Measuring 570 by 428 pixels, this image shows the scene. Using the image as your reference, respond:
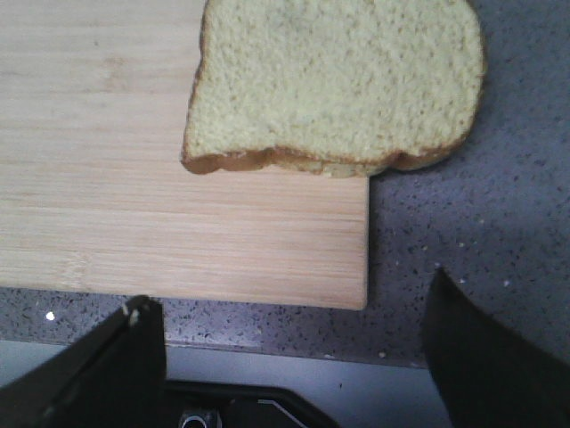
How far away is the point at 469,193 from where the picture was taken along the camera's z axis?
0.731ft

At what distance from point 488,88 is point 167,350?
0.22 metres

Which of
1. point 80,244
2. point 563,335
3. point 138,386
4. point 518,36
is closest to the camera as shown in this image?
point 138,386

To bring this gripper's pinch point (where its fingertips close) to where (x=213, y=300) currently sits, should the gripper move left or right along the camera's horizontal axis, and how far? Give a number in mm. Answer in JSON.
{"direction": "left", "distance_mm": 37}

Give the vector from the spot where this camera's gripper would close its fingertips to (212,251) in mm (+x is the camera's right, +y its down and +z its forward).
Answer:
(-37, -8, 98)

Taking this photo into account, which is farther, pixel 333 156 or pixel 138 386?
pixel 333 156

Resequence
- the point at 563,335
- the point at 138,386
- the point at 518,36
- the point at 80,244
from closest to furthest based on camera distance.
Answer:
the point at 138,386, the point at 563,335, the point at 80,244, the point at 518,36

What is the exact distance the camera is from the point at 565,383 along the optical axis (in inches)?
2.75

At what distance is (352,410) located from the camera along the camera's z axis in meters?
0.20

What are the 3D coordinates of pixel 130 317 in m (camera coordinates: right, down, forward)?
(-0.034, 0.026, 0.099)

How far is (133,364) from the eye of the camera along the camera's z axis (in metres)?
0.10

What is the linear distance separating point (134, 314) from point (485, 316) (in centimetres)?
7.8

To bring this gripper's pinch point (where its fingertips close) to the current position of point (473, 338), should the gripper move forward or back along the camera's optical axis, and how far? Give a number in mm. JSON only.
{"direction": "back", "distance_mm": 28}

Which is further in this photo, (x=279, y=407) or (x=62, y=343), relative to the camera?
(x=62, y=343)

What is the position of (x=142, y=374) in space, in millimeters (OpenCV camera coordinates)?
(-32, 40, 102)

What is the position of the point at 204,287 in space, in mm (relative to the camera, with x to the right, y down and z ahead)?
(-37, 40, 210)

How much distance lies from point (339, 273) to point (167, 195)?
0.10 m

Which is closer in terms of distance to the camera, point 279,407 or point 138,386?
point 138,386

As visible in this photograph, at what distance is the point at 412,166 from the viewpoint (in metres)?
0.21

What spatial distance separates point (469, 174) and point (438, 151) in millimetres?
39

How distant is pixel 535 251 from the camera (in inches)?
8.34

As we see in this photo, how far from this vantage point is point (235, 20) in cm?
23.3

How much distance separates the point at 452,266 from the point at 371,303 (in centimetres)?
4.3

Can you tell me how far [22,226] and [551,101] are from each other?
28.3 cm

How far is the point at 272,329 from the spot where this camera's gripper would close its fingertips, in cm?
10.5

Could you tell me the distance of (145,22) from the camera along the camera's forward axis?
257 mm

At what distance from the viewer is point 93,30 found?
10.18 inches
